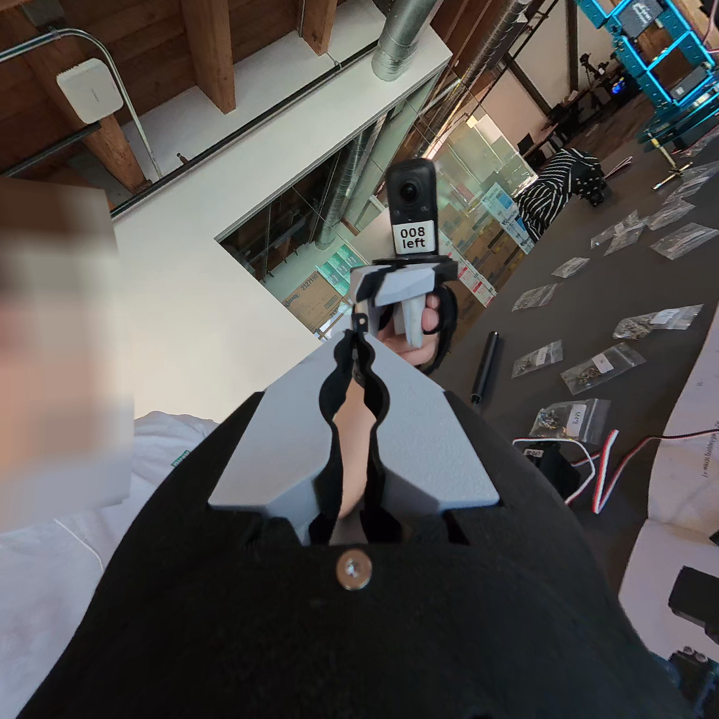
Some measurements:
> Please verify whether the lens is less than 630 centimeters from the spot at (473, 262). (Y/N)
Y.
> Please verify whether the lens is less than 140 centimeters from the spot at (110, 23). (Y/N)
N.
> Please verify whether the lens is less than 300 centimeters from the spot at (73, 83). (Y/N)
Y.
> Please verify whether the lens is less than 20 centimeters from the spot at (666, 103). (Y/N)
N.
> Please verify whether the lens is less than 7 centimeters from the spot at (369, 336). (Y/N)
N.
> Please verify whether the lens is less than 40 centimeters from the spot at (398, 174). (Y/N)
Y.
